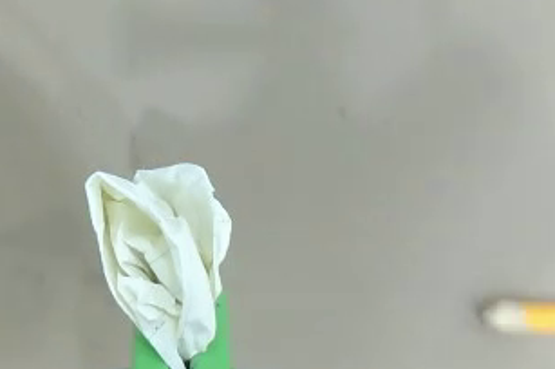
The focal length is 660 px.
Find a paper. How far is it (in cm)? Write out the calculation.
Location: (163, 227)
Edge pixels: (149, 171), (193, 355)
Apparent span = √((193 − 149)² + (355 − 171)²) = 189 px
Physical span ≈ 3.7 cm
Distance from the camera = focal length × physical span ÷ apparent span = 660 × 3.7 ÷ 189 = 12.9 cm
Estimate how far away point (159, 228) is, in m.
0.12
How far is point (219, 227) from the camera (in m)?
0.13
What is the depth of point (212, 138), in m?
0.17
